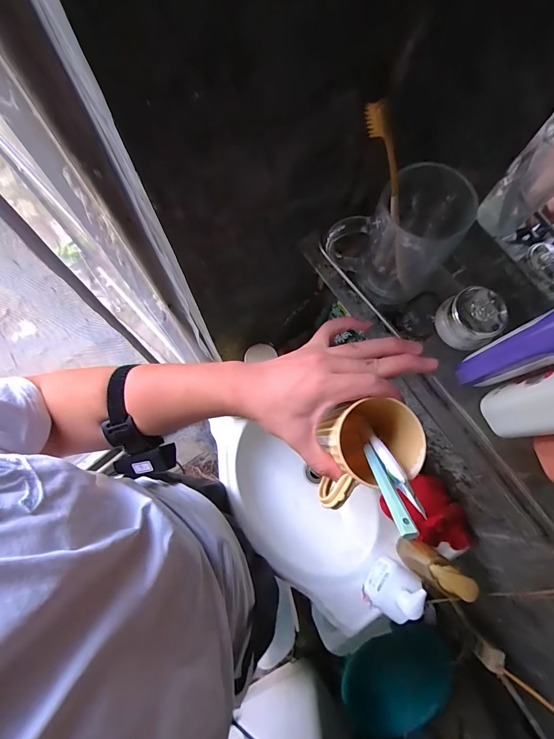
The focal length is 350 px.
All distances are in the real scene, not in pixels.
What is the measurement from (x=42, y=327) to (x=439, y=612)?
228.2 centimetres

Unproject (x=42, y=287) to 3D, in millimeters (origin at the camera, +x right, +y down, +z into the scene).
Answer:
(-1222, -426, 1806)

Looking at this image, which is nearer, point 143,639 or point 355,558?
point 143,639

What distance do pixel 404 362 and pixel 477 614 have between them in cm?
103.1

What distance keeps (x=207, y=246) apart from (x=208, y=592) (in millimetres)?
391

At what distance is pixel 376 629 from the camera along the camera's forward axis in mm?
1103

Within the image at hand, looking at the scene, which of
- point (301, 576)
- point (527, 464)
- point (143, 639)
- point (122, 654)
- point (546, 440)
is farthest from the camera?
point (301, 576)

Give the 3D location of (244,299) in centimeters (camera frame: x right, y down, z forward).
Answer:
(-5.1, -11.0, 54.1)

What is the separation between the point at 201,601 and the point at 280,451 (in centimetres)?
58.7

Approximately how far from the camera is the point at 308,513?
0.834 m

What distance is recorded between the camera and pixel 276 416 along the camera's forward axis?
336 millimetres

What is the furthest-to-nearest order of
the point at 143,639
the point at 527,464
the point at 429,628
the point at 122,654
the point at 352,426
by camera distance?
the point at 429,628 → the point at 527,464 → the point at 352,426 → the point at 143,639 → the point at 122,654

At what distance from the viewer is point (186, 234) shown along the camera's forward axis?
0.362 metres

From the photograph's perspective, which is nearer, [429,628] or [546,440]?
[546,440]

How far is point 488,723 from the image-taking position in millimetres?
1167

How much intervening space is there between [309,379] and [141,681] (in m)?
0.257

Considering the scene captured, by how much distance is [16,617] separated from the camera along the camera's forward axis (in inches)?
7.69

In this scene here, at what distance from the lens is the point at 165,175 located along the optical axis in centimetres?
27.0

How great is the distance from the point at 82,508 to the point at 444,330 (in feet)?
1.253

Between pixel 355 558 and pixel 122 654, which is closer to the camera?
pixel 122 654

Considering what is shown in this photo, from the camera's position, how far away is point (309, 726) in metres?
0.961

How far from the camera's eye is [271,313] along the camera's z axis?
60.2 cm

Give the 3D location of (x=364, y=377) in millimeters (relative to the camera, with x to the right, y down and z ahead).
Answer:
(81, 8, 320)
